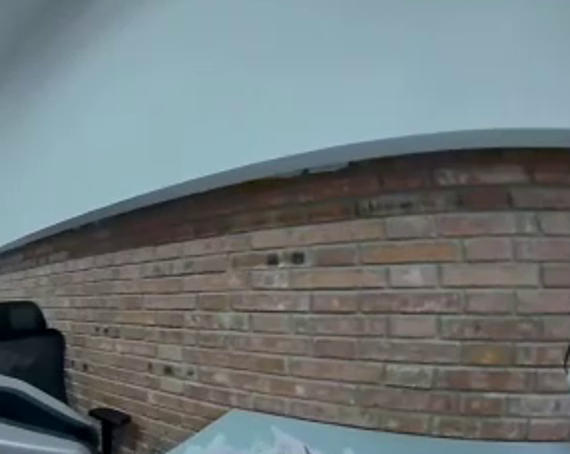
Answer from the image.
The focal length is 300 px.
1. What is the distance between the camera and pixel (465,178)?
70.2cm or so.
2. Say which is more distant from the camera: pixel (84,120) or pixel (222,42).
Pixel (84,120), by depth.
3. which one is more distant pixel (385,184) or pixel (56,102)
I think pixel (56,102).
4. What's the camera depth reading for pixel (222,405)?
About 77.2cm.
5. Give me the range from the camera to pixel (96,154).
That's 98.0cm.
